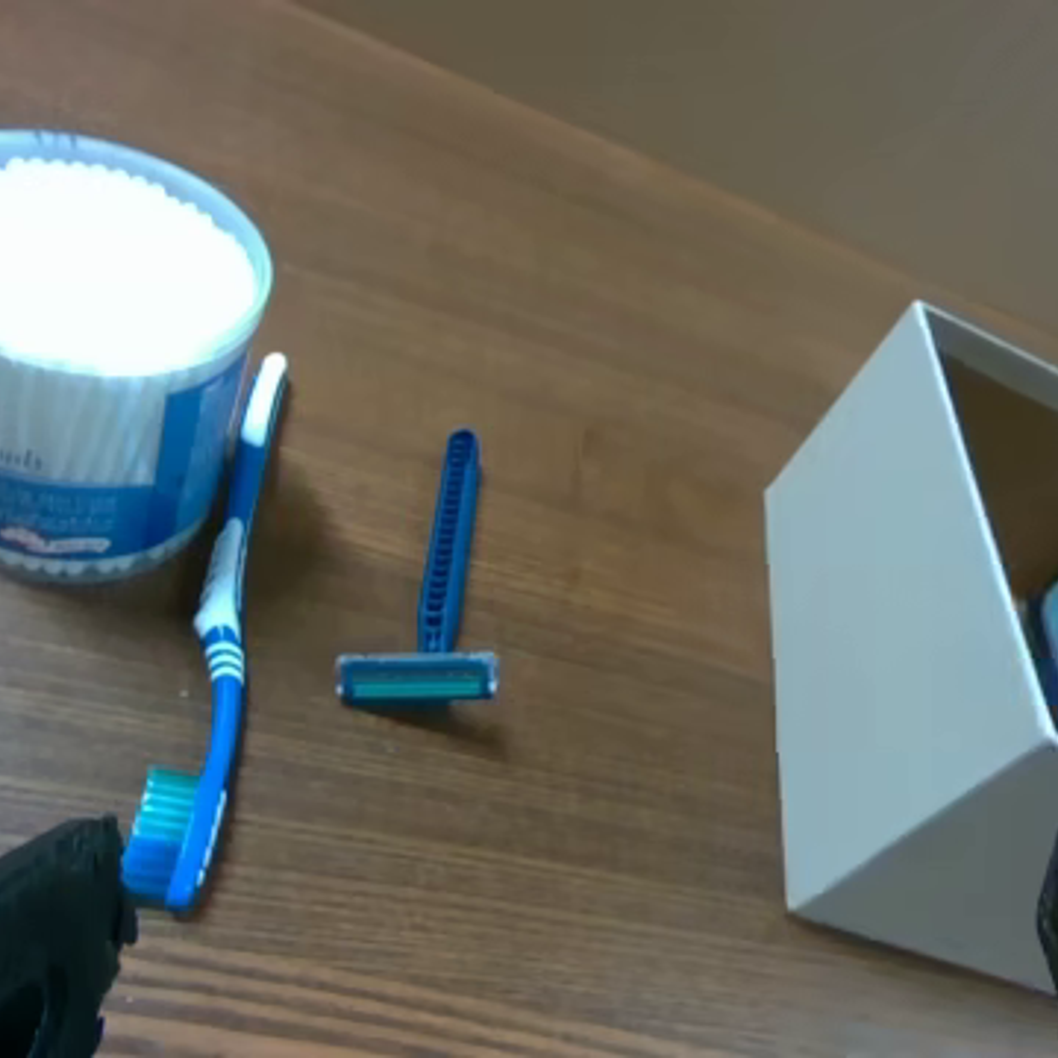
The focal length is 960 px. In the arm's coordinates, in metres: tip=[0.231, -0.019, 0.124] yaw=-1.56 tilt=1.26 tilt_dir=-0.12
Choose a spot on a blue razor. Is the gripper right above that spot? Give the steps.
Blue razor: at (433, 677)
Going straight down, the gripper lands: below the picture
Gap right in the picture ≈ 0.009 m
Gap up in the picture ≈ 0.110 m
Picture right, in the arm's axes = (cos(yaw), sin(yaw)) = (cos(-1.56), sin(-1.56)) = (0.011, -1.000)
Picture up, in the arm's axes = (-sin(yaw), cos(yaw)) = (1.000, 0.011)
Move = gap right · picture right + gap up · picture up = 0.009 · (0.011, -1.000) + 0.110 · (1.000, 0.011) = (0.110, -0.008) m
Target = tip + move = (0.231, -0.019) + (0.110, -0.008) = (0.341, -0.027) m
Length of the move = √(0.110² + (-0.008)²) = 0.110 m
Lined up (within 0.02 m)? 0.110 ≥ 0.02, so no
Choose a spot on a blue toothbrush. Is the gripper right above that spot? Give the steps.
Blue toothbrush: at (180, 812)
Going straight down, the gripper lands: below the picture
Gap right in the picture ≈ -0.042 m
Gap up in the picture ≈ 0.063 m
Picture right, in the arm's axes = (cos(yaw), sin(yaw)) = (cos(-1.56), sin(-1.56)) = (0.011, -1.000)
Picture up, in the arm's axes = (-sin(yaw), cos(yaw)) = (1.000, 0.011)
Move = gap right · picture right + gap up · picture up = -0.042 · (0.011, -1.000) + 0.063 · (1.000, 0.011) = (0.063, 0.043) m
Target = tip + move = (0.231, -0.019) + (0.063, 0.043) = (0.294, 0.024) m
Length of the move = √(0.063² + 0.043²) = 0.076 m
Lined up (within 0.02 m)? 0.076 ≥ 0.02, so no
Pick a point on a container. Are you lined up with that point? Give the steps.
Container: at (63, 454)
Going straight down, the gripper lands: below the picture
Gap right in the picture ≈ -0.090 m
Gap up in the picture ≈ 0.118 m
Picture right, in the arm's axes = (cos(yaw), sin(yaw)) = (cos(-1.56), sin(-1.56)) = (0.011, -1.000)
Picture up, in the arm's axes = (-sin(yaw), cos(yaw)) = (1.000, 0.011)
Move = gap right · picture right + gap up · picture up = -0.090 · (0.011, -1.000) + 0.118 · (1.000, 0.011) = (0.117, 0.091) m
Target = tip + move = (0.231, -0.019) + (0.117, 0.091) = (0.348, 0.072) m
Length of the move = √(0.117² + 0.091²) = 0.148 m
Lined up (within 0.02 m)? 0.148 ≥ 0.02, so no
